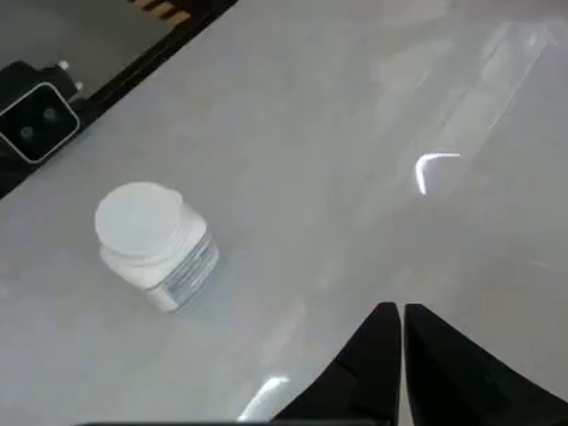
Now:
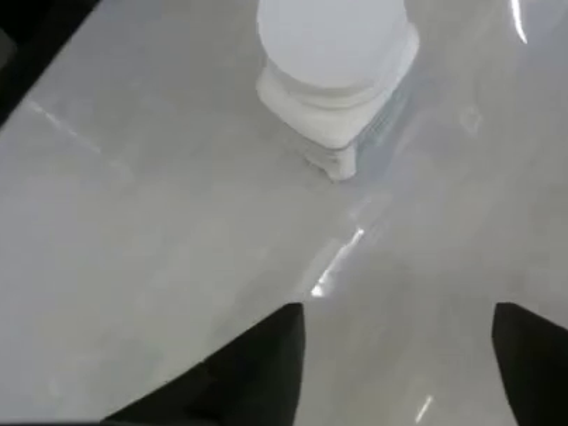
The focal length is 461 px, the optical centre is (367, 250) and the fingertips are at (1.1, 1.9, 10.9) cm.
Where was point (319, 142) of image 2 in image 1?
[138, 286]
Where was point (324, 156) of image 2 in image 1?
[147, 294]
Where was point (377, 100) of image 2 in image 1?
[174, 260]
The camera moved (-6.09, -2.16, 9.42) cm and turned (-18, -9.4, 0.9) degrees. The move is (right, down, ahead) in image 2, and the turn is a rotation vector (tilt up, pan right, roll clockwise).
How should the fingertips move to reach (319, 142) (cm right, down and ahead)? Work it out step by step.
In image 1: (138, 286)
Lens distortion: small
With the camera's turn undone = (138, 286) rotated by (18, 9.4, -0.9) degrees = (222, 144)
Disparity in x = 222 - 319 = -97 px
Pixels from centre = 222 - 367 = -145 px
Depth = (focal length * move right - pixels from centre * move ahead) / disparity = (461 * (-6.09) - (-145) * 9.42) / (-97) = (-2807.49 - (-1365.9)) / (-97) = -1441.59 / (-97) = 14.9 cm
Right of the camera = (x - centre x) * depth / focal length = (319 - 367) * 14.9 / 461 = -1.6 cm
Down from the camera = (y - centre y) * depth / focal length = (142 - 250) * 14.9 / 461 = -3.5 cm
From the fingertips = (right, down, depth) - fingertips = (-1.6, -3.5, 14.9) - (1.1, 1.9, 10.9) = (-2.7, -5.4, 4.0) cm
Between the fingers? no
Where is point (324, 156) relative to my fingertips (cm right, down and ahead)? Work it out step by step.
In image 1: (147, 294)
Lens distortion: small
With the camera's turn undone = (147, 294) rotated by (18, 9.4, -0.9) degrees = (231, 152)
Disparity in x = 231 - 324 = -93 px
Pixels from centre = 231 - 367 = -136 px
Depth = (focal length * move right - pixels from centre * move ahead) / disparity = (461 * (-6.09) - (-136) * 9.42) / (-93) = (-2807.49 - (-1281.12)) / (-93) = -1526.37 / (-93) = 16.4 cm
Right of the camera = (x - centre x) * depth / focal length = (324 - 367) * 16.4 / 461 = -1.5 cm
Down from the camera = (y - centre y) * depth / focal length = (156 - 250) * 16.4 / 461 = -3.3 cm
From the fingertips = (right, down, depth) - fingertips = (-1.5, -3.3, 16.4) - (1.1, 1.9, 10.9) = (-2.6, -5.2, 5.5) cm
Between the fingers? no
